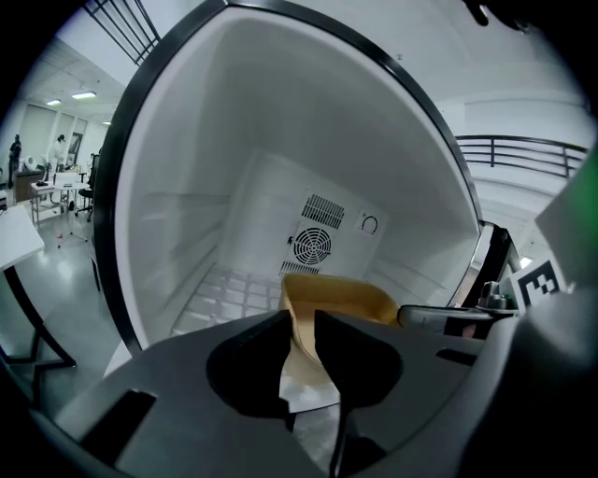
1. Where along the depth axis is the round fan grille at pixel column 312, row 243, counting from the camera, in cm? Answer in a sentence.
In this image, the depth of the round fan grille at pixel column 312, row 243 is roughly 27.8 cm.
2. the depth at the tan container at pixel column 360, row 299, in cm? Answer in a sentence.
Relative to the camera, the tan container at pixel column 360, row 299 sits at a depth of 16.6 cm.
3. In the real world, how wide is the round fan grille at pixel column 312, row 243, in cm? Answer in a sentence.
To grasp the round fan grille at pixel column 312, row 243, the gripper must open about 7.7 cm.
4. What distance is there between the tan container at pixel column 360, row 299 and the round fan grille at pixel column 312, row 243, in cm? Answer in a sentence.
The straight-line distance between the tan container at pixel column 360, row 299 and the round fan grille at pixel column 312, row 243 is 14.2 cm.
